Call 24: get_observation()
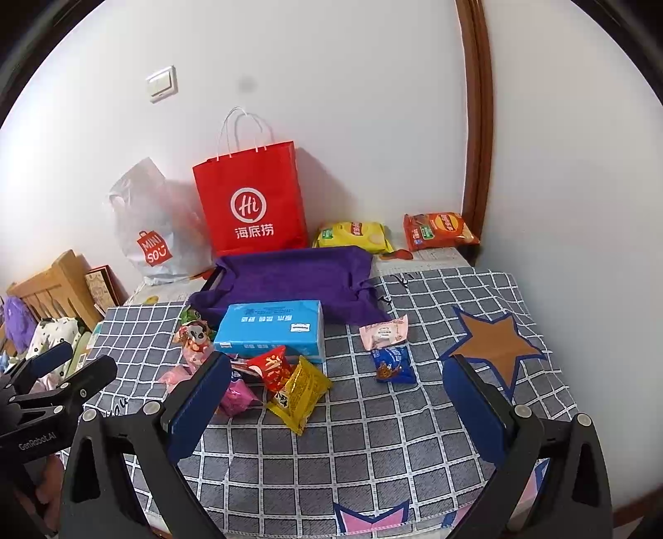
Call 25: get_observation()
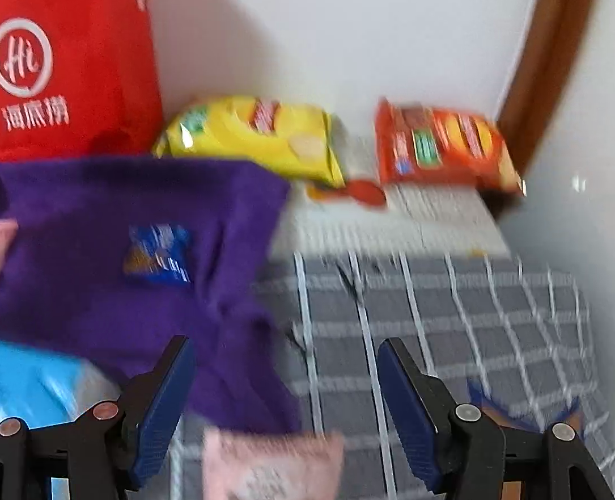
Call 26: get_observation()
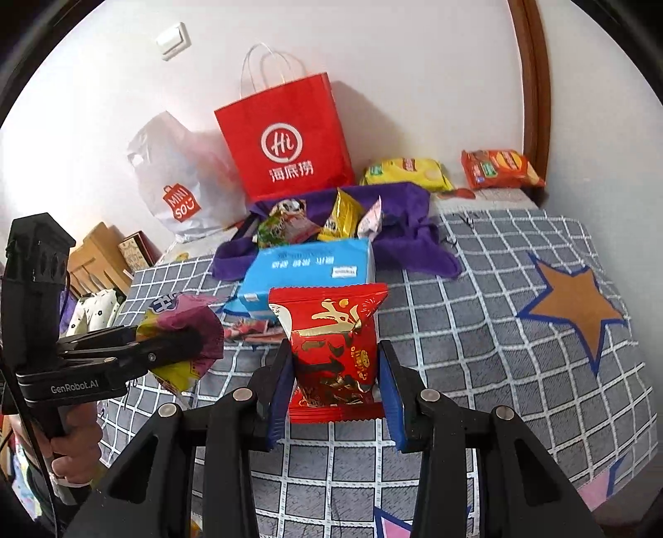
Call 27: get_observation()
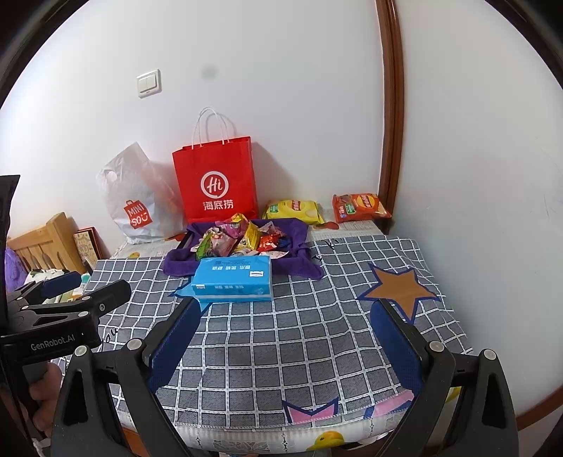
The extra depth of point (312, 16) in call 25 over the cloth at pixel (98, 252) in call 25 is 7.1cm.
